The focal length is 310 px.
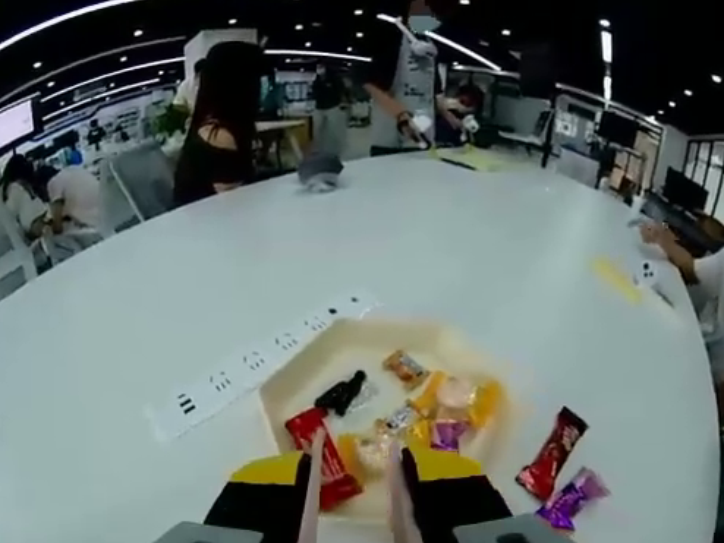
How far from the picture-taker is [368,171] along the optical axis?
3.091ft

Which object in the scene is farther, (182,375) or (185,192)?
(185,192)

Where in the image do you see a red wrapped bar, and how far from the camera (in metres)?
[336, 480], 0.174 metres

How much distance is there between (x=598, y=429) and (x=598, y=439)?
1.4 cm

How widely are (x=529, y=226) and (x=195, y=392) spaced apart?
0.729m

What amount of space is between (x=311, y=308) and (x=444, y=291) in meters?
0.180

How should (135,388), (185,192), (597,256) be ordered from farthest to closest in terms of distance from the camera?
(185,192)
(597,256)
(135,388)

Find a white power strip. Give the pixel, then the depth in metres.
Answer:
[255, 369], 0.286 metres

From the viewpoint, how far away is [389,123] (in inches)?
51.38

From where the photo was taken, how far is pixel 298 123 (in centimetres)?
292.3

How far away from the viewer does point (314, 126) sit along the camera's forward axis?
13.424ft

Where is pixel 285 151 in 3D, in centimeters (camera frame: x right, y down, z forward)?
(-90.9, -147.6, 350.0)

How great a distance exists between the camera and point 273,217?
24.19 inches

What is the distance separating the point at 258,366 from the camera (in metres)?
0.290

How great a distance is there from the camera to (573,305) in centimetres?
40.2

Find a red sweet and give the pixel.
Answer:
(553,452)

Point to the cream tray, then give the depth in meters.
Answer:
(289,387), 0.251 meters

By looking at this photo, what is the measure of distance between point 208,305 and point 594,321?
1.815 ft

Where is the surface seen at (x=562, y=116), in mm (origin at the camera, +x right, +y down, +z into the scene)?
(3661, -2971, 4327)

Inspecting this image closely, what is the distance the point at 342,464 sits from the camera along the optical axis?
7.35 inches
